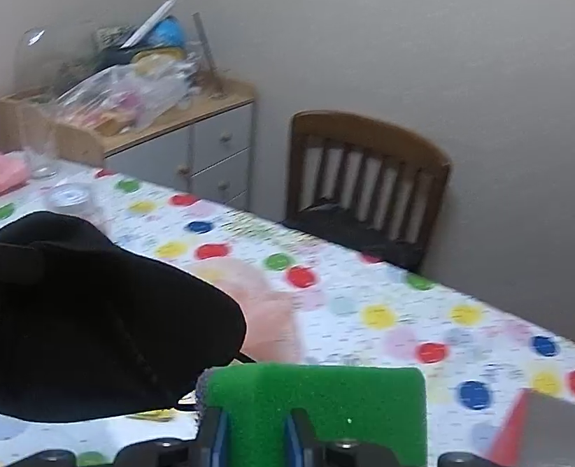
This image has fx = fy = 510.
What's the camera's distance to the spot at column 20, row 295? A rough figure will do.

8 inches.

Given the spot at column 555, row 83 and the spot at column 303, row 302, return the one farther from the camera.

The spot at column 555, row 83.

Is the spot at column 510, row 256 less than 110 inches from the camera? Return a boolean.

True

How far away does the spot at column 41, row 358 sit from the point where this was shot? A rough figure will do.

9 inches.

I'd like to know the distance between the spot at column 510, row 256 and the spot at column 555, row 83. A rough figure will do.

18 inches.

How far back from the lens is the spot at column 469, row 333? A rough figure will do.

23 inches.

